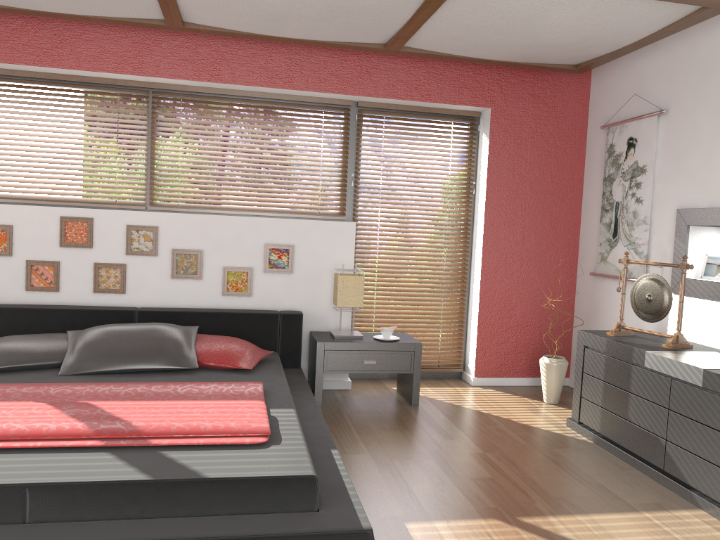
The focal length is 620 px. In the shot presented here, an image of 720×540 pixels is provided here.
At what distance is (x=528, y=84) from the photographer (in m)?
4.69

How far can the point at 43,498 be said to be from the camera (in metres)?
1.96

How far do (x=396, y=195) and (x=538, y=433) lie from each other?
6.74ft

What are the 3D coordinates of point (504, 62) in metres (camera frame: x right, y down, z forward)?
(1.01, -1.45, 4.36)

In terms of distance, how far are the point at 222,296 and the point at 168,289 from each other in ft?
1.18

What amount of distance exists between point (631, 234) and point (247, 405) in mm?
2876

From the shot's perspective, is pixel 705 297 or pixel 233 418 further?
pixel 705 297

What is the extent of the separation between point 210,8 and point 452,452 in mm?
2787

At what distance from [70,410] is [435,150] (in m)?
3.21

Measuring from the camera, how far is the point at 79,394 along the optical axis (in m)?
2.84

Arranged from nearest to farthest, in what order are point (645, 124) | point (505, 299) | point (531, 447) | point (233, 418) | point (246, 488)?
point (246, 488) < point (233, 418) < point (531, 447) < point (645, 124) < point (505, 299)

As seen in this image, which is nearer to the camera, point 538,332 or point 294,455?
point 294,455

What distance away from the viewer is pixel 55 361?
11.1 feet

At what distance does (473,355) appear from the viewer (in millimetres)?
4815

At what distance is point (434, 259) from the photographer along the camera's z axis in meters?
4.84

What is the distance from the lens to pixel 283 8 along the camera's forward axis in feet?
11.0

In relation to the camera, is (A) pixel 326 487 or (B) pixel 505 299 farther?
(B) pixel 505 299

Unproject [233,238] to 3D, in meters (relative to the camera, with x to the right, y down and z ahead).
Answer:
(-0.87, -0.22, 4.26)

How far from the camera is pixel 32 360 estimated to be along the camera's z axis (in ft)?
10.9

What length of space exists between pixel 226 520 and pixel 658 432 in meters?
2.17

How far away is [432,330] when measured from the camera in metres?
4.89

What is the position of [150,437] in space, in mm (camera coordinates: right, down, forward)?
(-790, 633, 2354)

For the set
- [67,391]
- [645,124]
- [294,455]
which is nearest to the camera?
[294,455]
